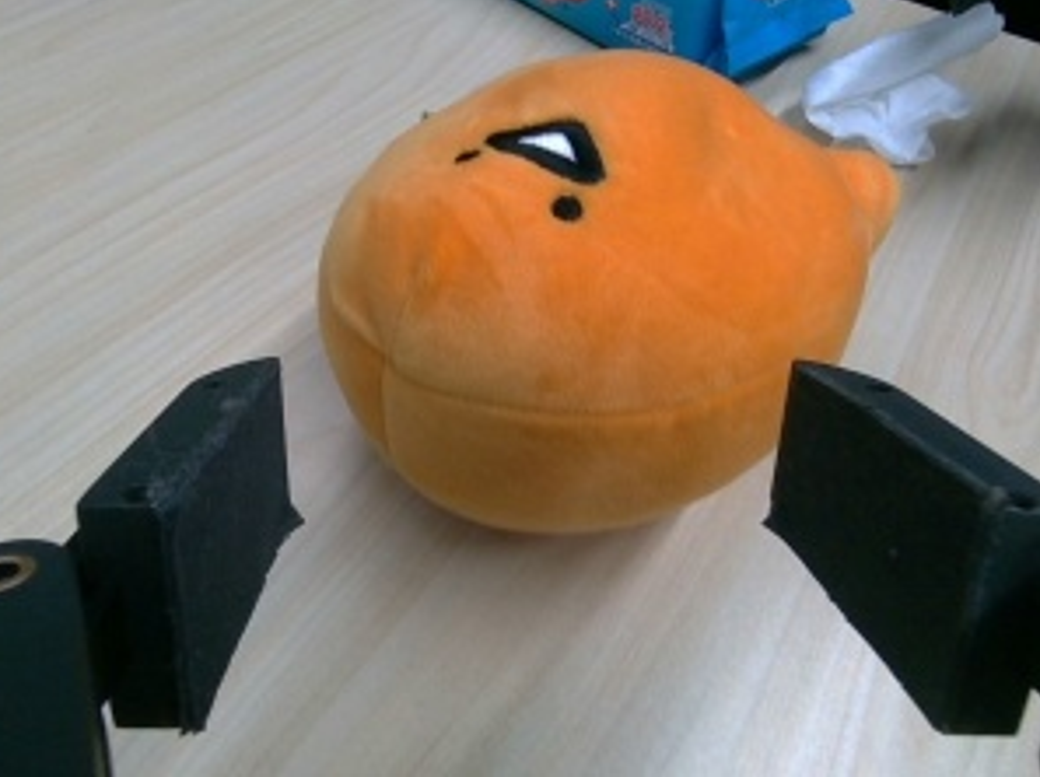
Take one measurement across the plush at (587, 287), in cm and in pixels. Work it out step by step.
Actual span ≈ 11.7 cm
Endpoints: (470, 521), (698, 67)
Span in the image = sqrt((698 - 470)^2 + (521 - 67)^2) = 508 px
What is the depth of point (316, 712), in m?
0.178
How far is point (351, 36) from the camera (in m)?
0.383
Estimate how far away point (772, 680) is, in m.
0.190
